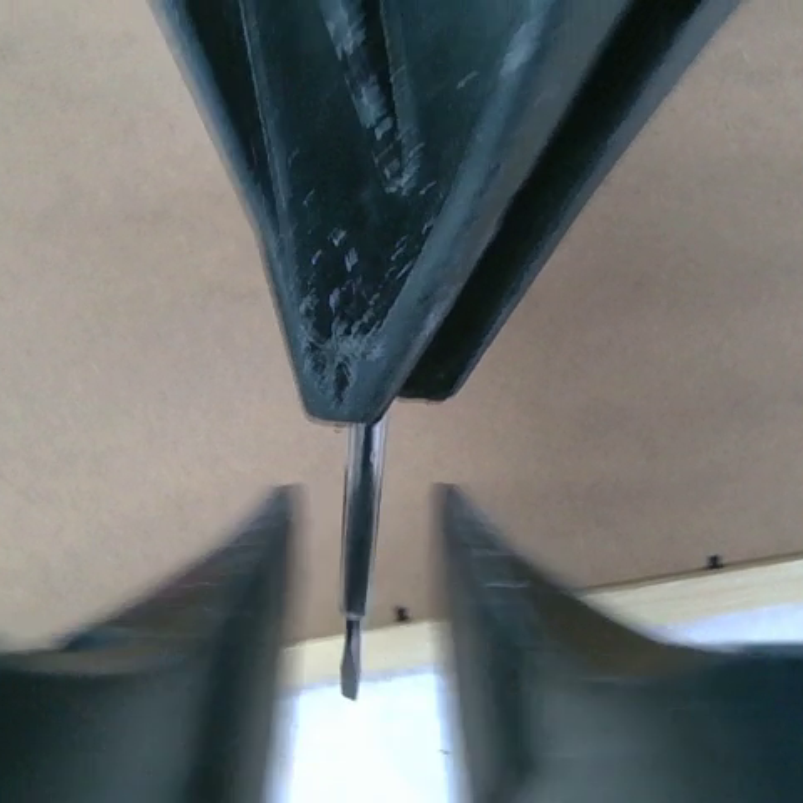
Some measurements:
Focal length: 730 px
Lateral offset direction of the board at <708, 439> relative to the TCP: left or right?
right
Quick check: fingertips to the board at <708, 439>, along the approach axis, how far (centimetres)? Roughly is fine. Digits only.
9
